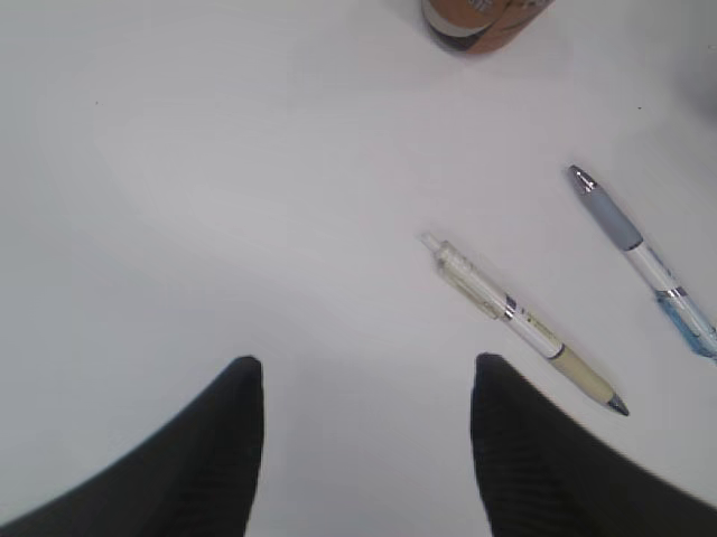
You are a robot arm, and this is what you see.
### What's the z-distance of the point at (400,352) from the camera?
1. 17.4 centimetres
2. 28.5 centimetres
2

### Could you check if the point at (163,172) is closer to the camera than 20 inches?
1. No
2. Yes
2

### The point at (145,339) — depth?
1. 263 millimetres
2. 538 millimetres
1

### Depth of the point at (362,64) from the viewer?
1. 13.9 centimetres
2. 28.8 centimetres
2

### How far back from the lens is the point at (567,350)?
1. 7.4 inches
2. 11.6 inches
2

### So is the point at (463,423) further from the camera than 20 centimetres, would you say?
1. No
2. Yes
2

